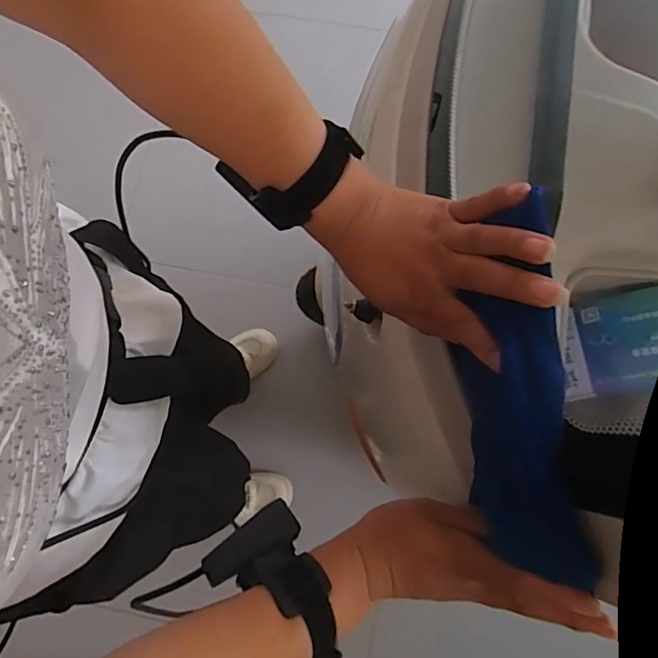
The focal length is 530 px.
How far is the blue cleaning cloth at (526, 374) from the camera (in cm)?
31.1
